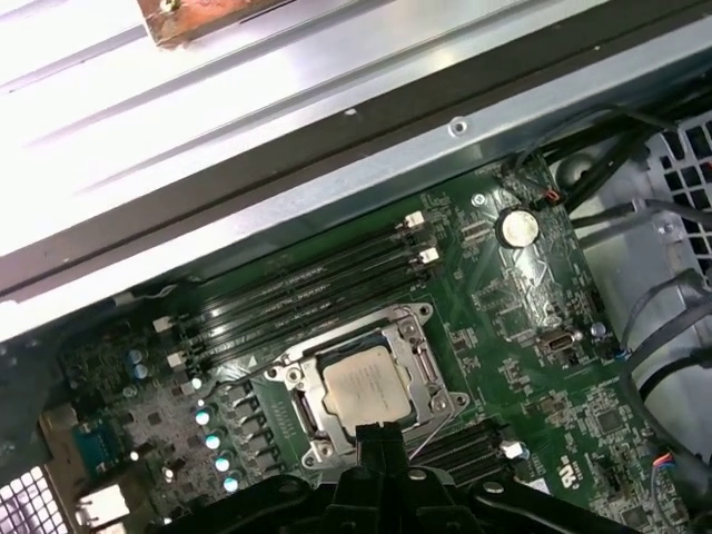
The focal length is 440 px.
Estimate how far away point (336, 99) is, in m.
0.274
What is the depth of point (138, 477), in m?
0.246
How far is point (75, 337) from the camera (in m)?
0.255
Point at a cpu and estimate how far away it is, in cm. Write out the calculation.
Position in the image: (367, 385)
Opposite edges: (325, 406), (401, 377)
Size in pixels = sqrt((401 - 325)**2 + (406 - 377)**2) = 81 px
True size ~ 4.5 cm
Depth = focal length * true size / size in pixels = 440 * 4.5 / 81 = 24.4 cm
